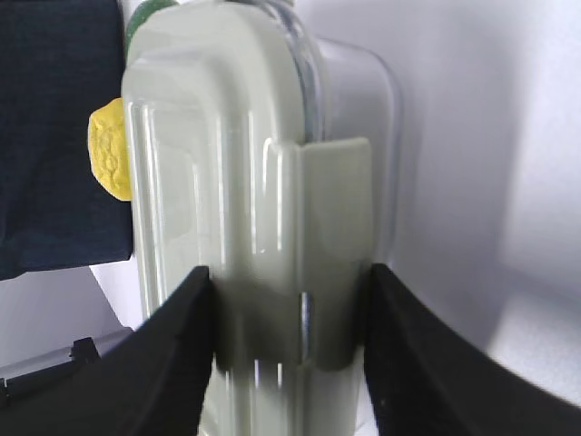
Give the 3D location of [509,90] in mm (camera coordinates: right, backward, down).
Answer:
(51, -105, -26)

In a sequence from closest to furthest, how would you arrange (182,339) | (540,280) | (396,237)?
(182,339) → (540,280) → (396,237)

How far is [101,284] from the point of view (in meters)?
0.595

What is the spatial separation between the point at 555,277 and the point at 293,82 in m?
0.075

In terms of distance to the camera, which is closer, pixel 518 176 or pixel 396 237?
pixel 518 176

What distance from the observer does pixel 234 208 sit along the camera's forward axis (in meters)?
0.098

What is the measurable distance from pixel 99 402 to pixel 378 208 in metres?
0.097

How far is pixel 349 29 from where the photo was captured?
144 mm

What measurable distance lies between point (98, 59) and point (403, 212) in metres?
0.294

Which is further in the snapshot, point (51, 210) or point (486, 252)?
point (51, 210)

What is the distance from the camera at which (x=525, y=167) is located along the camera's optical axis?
105 mm

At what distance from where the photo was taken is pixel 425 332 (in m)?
0.084

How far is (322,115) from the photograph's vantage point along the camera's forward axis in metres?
0.096

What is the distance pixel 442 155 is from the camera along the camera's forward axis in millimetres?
123

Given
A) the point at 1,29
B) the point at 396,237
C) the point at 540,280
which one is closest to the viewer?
the point at 540,280

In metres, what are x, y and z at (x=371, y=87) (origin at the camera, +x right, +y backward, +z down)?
(0.023, -0.131, -0.034)

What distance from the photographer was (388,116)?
133mm

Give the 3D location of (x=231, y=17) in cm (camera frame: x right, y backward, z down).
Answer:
(-1.3, -9.9, -4.1)

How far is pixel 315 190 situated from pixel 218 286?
3.5 centimetres

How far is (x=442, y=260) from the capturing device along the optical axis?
0.130 m

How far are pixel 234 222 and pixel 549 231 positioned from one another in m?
0.072

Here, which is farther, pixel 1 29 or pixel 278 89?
pixel 1 29

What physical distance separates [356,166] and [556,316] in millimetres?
60
